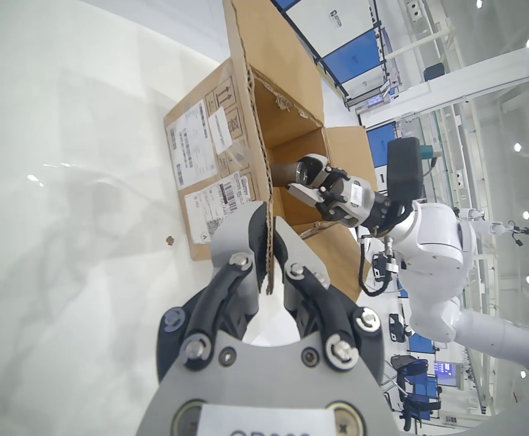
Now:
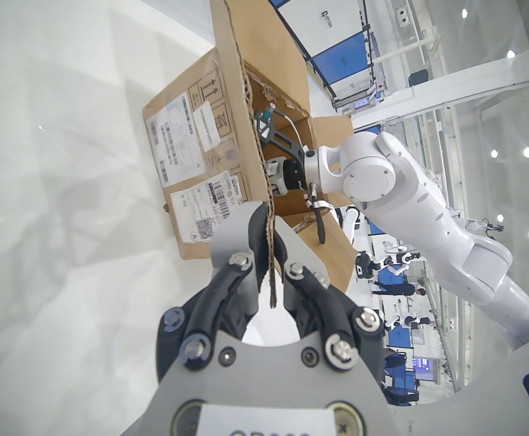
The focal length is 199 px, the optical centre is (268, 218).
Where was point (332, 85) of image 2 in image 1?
[344, 84]
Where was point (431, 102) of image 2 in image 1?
[448, 96]
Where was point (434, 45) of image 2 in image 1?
[448, 37]
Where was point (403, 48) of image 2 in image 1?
[416, 42]
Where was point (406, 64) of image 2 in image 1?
[420, 58]
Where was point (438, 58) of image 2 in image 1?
[454, 51]
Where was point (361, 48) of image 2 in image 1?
[372, 44]
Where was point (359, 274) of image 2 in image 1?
[377, 277]
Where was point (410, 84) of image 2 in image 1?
[425, 78]
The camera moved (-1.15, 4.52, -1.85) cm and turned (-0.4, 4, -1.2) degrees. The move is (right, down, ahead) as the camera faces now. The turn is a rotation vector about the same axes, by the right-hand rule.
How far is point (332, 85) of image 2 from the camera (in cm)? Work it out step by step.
Match in image 1: (344, 84)
Lens distortion: small
Without the rotation = (344, 84) rotated by (0.4, -4, 1.2) degrees = (331, 87)
Disparity in y = 87 − 85 = 2 px, too small to triangulate
Estimated depth ≈ 477.0 cm
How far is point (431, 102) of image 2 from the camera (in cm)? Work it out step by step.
Match in image 1: (448, 96)
Lens distortion: too large to triangulate
Estimated depth ≈ 529.1 cm
